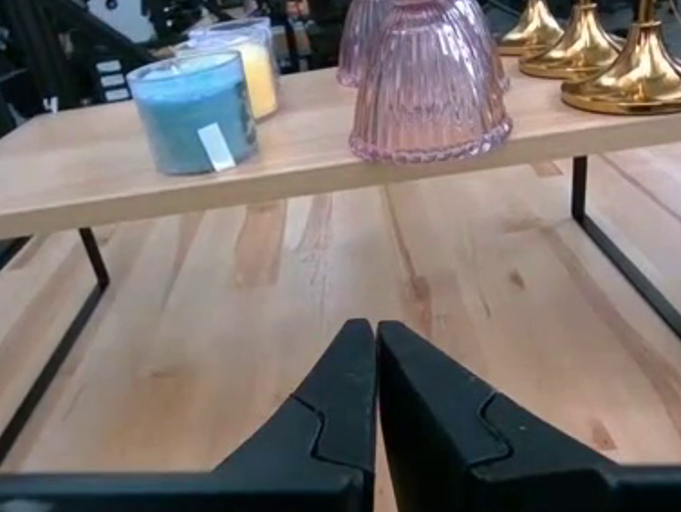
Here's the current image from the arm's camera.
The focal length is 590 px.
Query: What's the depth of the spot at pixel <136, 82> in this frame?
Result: About 24.5 cm.
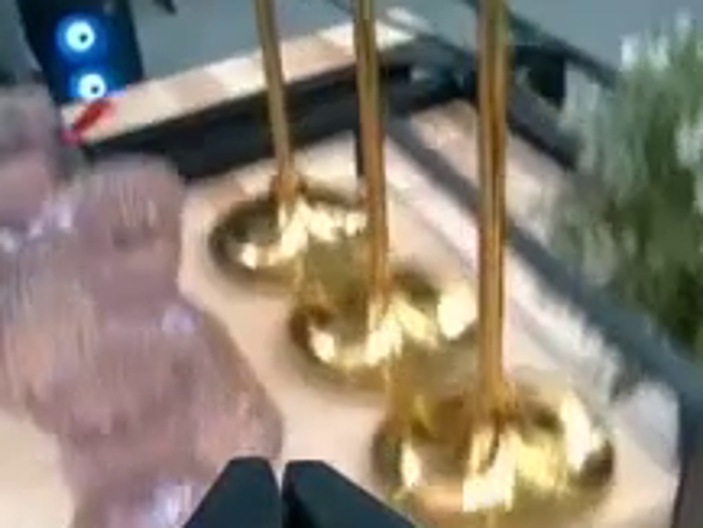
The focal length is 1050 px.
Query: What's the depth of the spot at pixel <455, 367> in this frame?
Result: About 32.5 cm.
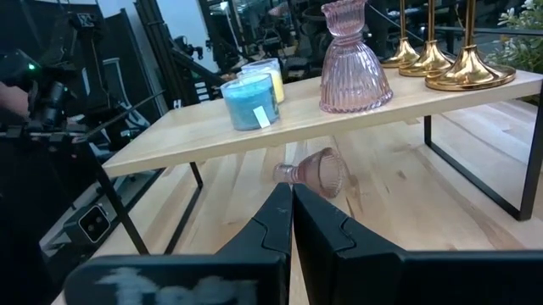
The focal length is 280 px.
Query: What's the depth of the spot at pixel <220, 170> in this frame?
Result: About 54.2 cm.
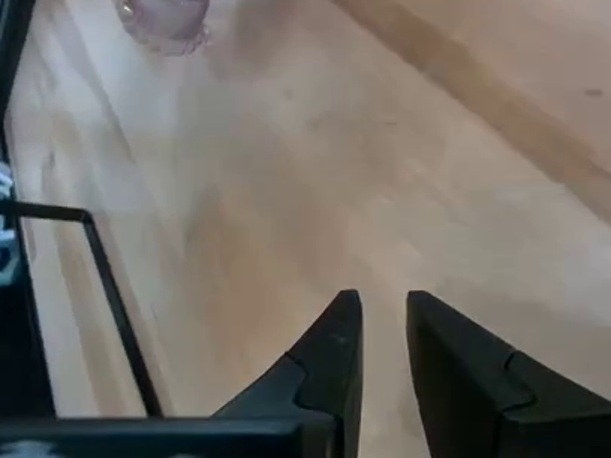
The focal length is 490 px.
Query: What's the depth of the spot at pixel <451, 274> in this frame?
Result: About 11.8 cm.
